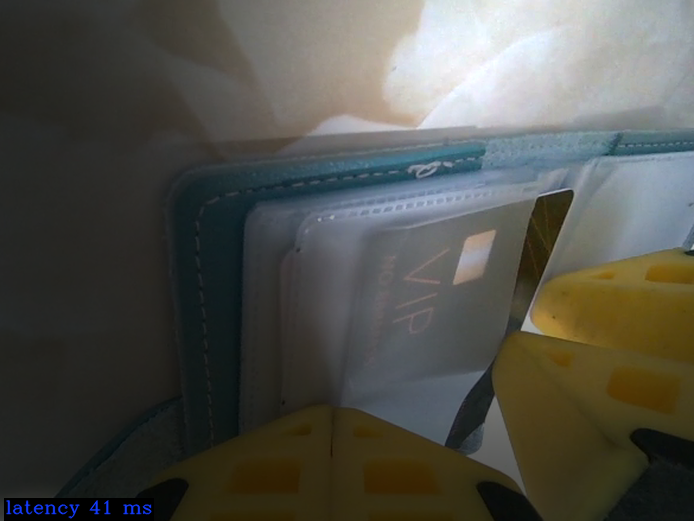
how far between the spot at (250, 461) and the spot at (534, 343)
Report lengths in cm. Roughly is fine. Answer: 6
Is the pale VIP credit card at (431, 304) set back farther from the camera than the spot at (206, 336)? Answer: Yes.
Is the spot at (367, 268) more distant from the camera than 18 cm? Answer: No.
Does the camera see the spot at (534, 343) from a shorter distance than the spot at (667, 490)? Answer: No.
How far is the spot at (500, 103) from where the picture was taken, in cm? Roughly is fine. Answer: 9
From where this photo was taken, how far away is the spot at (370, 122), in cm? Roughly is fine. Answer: 7
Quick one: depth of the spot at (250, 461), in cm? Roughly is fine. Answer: 7
